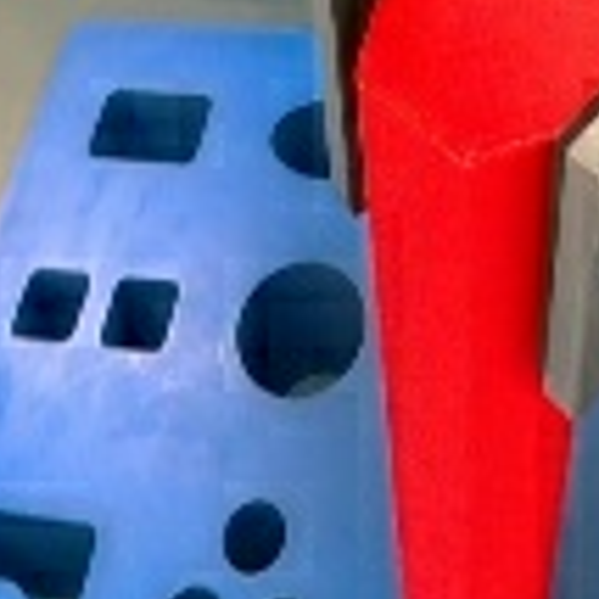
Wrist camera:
pixel [411, 215] depth from viewpoint:
12.3 centimetres
camera depth of pixel [36, 333]:
33.0 centimetres
sensor-to-pixel [321, 176] distance:
36.2 centimetres
pixel [47, 13] observed depth:
48.2 centimetres
distance camera to pixel [226, 484]:
27.3 centimetres
